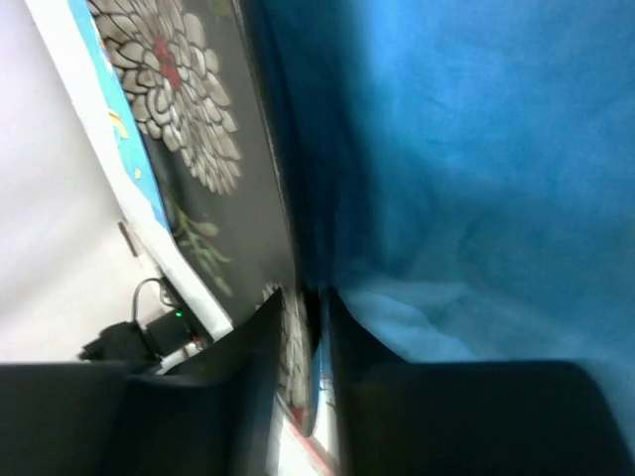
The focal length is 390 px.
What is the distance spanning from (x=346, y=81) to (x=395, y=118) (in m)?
0.020

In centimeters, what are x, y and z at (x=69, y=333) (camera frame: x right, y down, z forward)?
(-55.1, 20.5, 85.7)

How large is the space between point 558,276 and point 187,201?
19.9cm

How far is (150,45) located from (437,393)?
8.06 inches

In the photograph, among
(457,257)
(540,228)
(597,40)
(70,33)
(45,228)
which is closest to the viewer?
(597,40)

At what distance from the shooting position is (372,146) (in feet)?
0.375

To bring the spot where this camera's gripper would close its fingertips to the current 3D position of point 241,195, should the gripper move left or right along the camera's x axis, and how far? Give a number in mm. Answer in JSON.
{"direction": "left", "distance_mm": 27}

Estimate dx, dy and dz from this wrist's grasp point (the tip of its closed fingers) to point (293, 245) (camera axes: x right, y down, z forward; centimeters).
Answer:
(-0.4, -1.8, -0.9)

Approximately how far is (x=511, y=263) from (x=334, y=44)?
0.244ft

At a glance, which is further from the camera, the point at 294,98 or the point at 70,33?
the point at 70,33

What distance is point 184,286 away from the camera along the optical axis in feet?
1.766

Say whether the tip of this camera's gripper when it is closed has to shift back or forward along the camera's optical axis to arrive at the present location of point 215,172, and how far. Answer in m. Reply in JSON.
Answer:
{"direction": "forward", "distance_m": 0.029}

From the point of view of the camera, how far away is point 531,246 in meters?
0.088

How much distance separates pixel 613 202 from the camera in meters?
0.071

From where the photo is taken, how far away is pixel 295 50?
12.2cm

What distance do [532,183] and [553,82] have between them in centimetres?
2.0

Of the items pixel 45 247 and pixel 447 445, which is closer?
pixel 447 445

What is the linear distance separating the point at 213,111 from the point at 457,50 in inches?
3.99

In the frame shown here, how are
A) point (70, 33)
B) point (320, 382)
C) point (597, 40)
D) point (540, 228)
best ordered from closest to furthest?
point (597, 40), point (540, 228), point (320, 382), point (70, 33)

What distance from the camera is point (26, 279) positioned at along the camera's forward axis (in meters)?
0.739

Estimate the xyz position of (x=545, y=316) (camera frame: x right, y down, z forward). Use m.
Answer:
(0.055, 0.018, 0.094)

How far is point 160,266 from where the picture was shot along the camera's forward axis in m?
0.638

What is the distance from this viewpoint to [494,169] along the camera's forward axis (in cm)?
8.7

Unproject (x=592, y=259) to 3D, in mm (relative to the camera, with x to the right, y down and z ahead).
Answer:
(56, 4, 79)

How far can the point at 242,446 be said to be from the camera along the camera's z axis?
0.060 m

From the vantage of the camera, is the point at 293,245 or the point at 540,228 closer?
the point at 540,228

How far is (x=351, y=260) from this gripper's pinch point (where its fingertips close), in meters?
0.021
